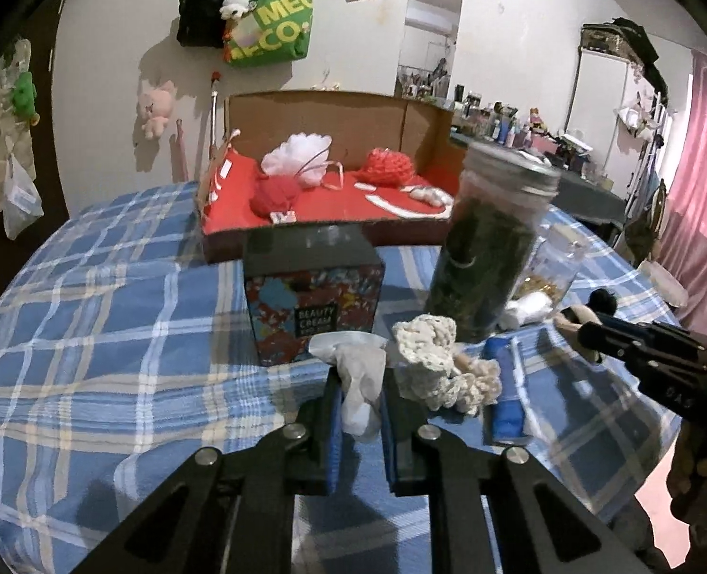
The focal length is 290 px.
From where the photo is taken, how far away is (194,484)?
0.166ft

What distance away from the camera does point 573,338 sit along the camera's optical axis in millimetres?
169

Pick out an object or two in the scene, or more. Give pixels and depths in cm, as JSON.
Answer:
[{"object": "red-lined cardboard box", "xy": [331, 202], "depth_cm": 34.8}, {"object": "crumpled white cloth scrap", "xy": [360, 382], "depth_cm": 10.2}]

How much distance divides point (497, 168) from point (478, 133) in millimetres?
1350

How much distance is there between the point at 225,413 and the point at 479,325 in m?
0.163

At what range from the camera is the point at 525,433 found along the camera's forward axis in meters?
0.123

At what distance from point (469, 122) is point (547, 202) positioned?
1.303 meters

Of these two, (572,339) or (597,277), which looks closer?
(572,339)

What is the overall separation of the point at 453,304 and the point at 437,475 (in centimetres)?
13.1

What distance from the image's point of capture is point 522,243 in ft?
0.468

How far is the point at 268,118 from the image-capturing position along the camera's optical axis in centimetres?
37.3

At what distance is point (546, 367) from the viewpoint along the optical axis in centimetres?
17.7

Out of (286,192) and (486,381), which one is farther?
(286,192)

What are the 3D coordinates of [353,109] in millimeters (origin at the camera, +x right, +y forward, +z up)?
(-1, 400, 282)

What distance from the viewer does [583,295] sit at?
0.849 ft

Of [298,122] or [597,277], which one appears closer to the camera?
[597,277]

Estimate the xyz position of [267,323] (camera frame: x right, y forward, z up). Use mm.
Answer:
(-43, 142, -18)

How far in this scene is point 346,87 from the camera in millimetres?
1103
